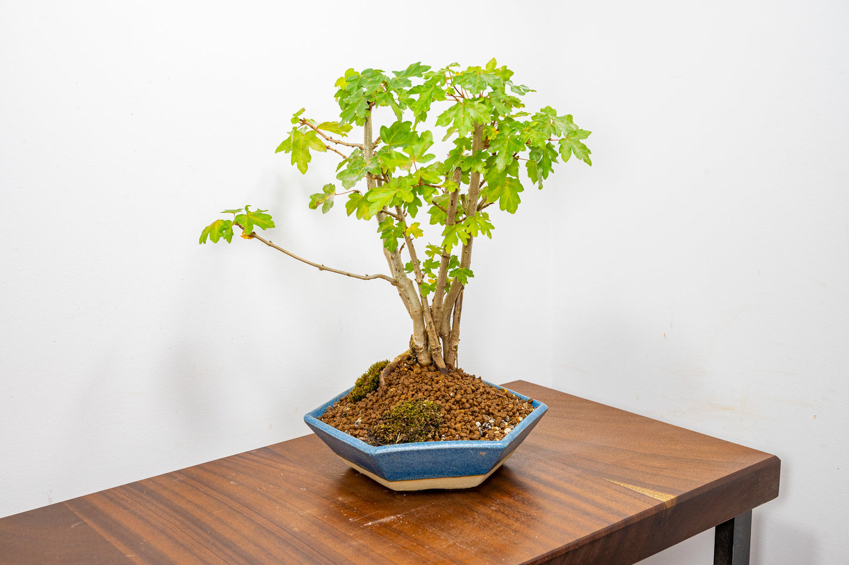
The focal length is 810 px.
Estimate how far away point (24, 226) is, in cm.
76.2
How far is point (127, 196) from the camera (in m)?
0.81
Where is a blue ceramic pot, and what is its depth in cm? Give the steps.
Location: (425, 454)
Edge pixels: (316, 434), (511, 452)
Span in pixels = sqrt((511 - 316)^2 + (452 - 434)^2) = 196 px
True span: about 17.5 cm
Depth = focal length * true span / span in pixels = 810 * 17.5 / 196 = 72.3 cm
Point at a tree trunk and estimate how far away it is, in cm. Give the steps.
Location: (398, 269)
Edge pixels: (370, 109), (426, 364)
Span in pixels = sqrt((426 - 370)^2 + (364 - 109)^2) = 261 px
True span: about 25.8 cm
Depth = focal length * true span / span in pixels = 810 * 25.8 / 261 = 80.1 cm
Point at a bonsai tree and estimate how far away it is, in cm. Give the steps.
Location: (425, 181)
Edge pixels: (316, 266), (530, 89)
Span in pixels = sqrt((530 - 316)^2 + (266 - 89)^2) = 278 px
True span: about 25.5 cm
Depth = focal length * true span / span in pixels = 810 * 25.5 / 278 = 74.3 cm
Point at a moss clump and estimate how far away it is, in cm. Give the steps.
Location: (409, 422)
Edge pixels: (373, 433), (440, 413)
Span in pixels = sqrt((440 - 373)^2 + (433 - 413)^2) = 70 px
True span: about 6.3 cm
Depth = focal length * true span / span in pixels = 810 * 6.3 / 70 = 72.9 cm
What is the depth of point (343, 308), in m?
0.98
